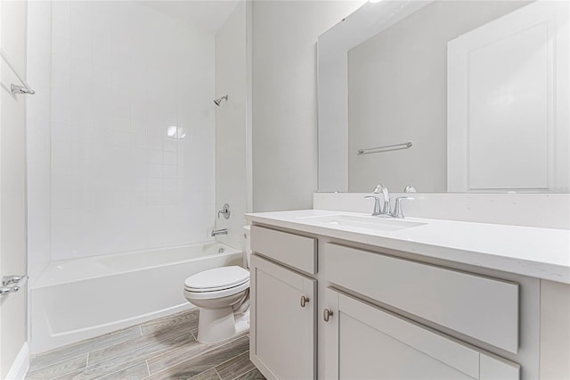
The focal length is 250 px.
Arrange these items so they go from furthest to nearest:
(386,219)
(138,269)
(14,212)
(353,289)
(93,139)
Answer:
(93,139), (138,269), (14,212), (386,219), (353,289)

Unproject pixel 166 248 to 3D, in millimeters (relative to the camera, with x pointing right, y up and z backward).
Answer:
(-1178, -578, -2494)

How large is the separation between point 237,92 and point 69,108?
1397 millimetres

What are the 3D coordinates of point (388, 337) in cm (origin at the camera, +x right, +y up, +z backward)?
(28, -39, -67)

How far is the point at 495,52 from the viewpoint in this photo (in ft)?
3.03

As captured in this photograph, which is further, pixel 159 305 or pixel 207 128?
pixel 207 128

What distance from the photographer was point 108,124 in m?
2.27

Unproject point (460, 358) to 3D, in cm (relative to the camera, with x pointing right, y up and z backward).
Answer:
(37, -36, -53)

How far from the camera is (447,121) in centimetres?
106

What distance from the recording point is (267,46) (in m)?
2.10

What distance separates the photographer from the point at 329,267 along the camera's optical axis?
86 cm

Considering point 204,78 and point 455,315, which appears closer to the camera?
point 455,315

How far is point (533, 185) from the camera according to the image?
84 centimetres

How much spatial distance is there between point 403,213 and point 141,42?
2.77 m

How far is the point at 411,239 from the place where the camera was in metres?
0.63

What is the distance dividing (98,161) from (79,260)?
2.75 ft

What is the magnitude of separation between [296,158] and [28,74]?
205 cm

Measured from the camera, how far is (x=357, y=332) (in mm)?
757

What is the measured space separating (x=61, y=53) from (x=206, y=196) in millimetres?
1698

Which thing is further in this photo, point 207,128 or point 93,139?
point 207,128

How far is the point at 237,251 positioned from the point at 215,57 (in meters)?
2.15

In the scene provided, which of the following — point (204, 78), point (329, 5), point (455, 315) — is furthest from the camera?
point (204, 78)

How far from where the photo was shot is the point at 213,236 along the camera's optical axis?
2.83 m
